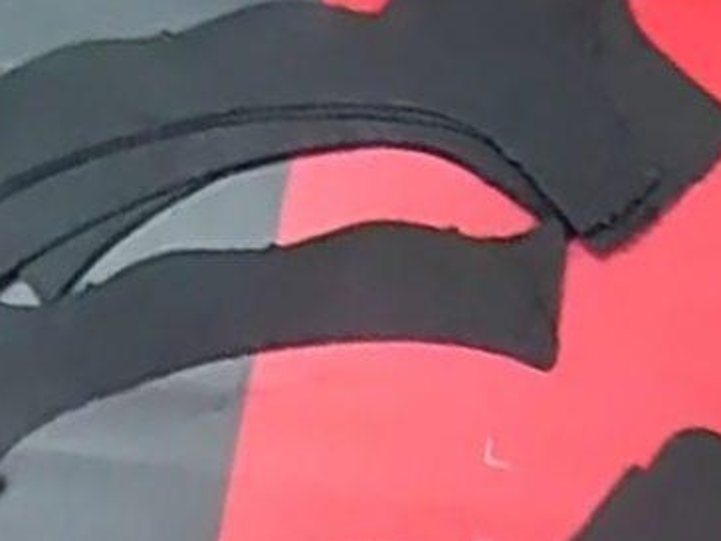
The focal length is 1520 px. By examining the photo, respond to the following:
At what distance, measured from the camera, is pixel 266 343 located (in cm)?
38.0

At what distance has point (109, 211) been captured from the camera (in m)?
0.388

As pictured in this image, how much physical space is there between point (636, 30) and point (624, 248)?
0.061m

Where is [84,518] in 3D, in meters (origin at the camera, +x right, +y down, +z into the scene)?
(-0.064, 0.057, 0.366)

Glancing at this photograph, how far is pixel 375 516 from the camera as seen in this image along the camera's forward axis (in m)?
0.366

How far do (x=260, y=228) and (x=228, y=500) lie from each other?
6.8 cm

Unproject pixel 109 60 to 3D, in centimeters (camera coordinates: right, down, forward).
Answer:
(-6.5, -5.5, 40.0)

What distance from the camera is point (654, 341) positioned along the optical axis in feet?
1.230

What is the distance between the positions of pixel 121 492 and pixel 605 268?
129 millimetres

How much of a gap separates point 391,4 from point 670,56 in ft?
0.248

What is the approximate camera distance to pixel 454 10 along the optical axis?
398mm

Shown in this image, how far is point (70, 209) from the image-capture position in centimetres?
38.7

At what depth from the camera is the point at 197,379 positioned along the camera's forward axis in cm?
37.7

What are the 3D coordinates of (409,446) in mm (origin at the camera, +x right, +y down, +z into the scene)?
(12, 42, 371)

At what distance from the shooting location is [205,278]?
386 millimetres

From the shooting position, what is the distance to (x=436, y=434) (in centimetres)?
37.2

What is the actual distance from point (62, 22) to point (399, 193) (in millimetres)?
100

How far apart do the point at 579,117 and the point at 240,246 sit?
0.093 meters
